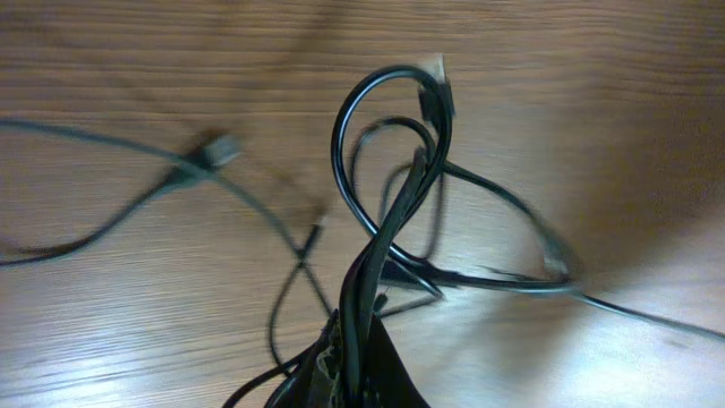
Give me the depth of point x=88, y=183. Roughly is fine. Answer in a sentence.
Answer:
Point x=88, y=183 sits 19 cm from the camera.
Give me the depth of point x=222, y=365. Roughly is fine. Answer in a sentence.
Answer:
Point x=222, y=365 sits 25 cm from the camera.
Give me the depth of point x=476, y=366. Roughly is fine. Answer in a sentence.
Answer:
Point x=476, y=366 sits 29 cm from the camera.
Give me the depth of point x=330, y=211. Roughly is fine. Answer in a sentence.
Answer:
Point x=330, y=211 sits 23 cm from the camera.
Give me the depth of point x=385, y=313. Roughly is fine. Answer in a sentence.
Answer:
Point x=385, y=313 sits 26 cm from the camera.
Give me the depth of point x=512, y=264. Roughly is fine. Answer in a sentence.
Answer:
Point x=512, y=264 sits 27 cm from the camera.
